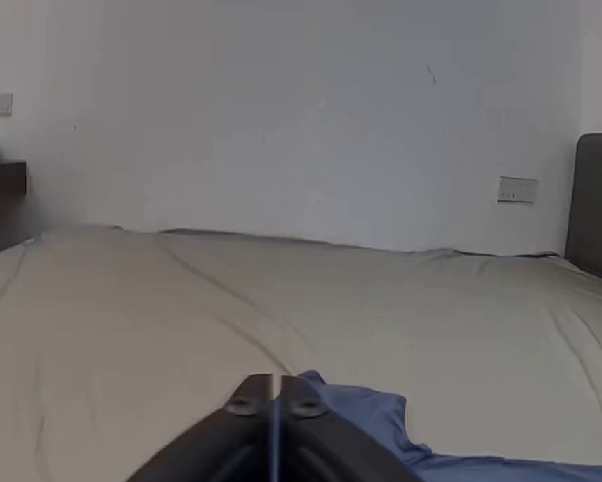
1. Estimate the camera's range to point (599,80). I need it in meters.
around 1.192 meters
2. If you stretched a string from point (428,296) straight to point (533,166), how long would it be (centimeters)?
around 83.6 centimeters
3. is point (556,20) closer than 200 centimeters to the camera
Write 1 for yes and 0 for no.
1
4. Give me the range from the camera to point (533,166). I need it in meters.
around 1.391 meters
